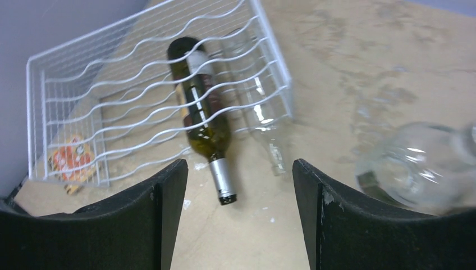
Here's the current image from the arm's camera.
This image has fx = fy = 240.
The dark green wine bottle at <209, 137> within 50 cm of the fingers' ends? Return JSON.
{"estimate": true}
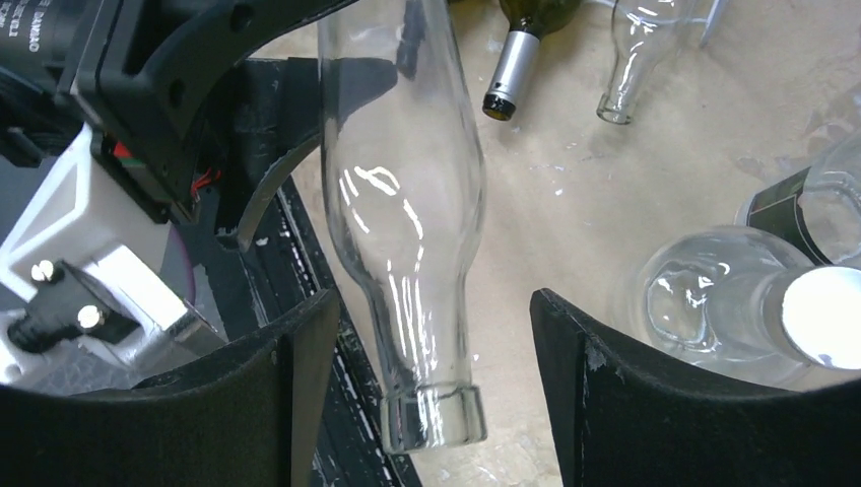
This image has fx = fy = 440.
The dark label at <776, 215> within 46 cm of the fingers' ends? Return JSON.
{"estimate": true}
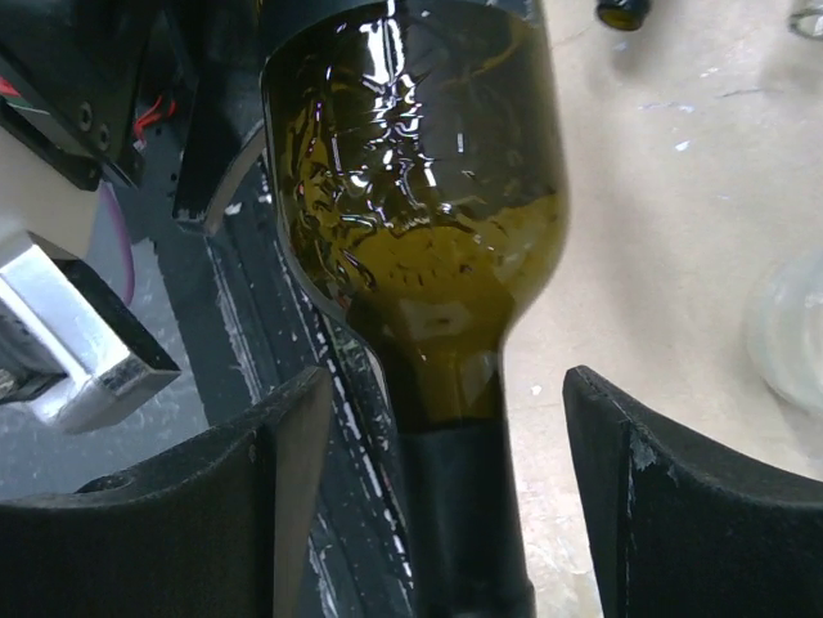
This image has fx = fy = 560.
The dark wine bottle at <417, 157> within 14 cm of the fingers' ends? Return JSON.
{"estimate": true}
